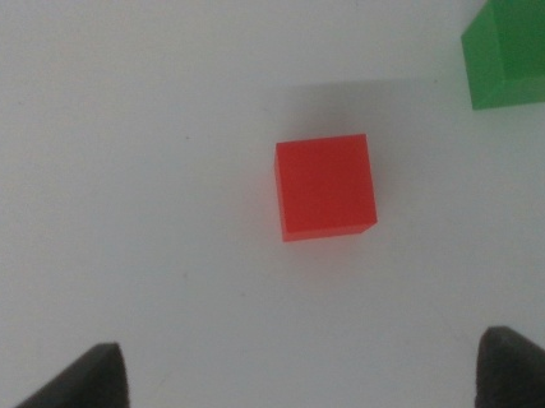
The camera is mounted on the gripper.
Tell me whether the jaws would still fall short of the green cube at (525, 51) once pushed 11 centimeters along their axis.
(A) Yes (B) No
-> A
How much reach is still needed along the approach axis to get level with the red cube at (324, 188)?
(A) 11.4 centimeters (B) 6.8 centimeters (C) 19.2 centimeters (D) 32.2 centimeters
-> C
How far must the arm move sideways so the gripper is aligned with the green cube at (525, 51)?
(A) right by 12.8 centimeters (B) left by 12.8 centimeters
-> A
